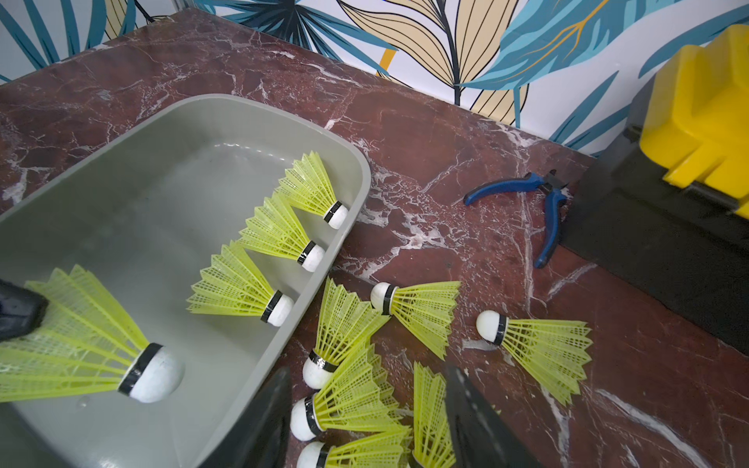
the pinched shuttlecock at column 274, row 234 offset from gripper (L/R) = left 9 cm
fingertip plane to the pinched shuttlecock at column 274, row 234 = 16 cm
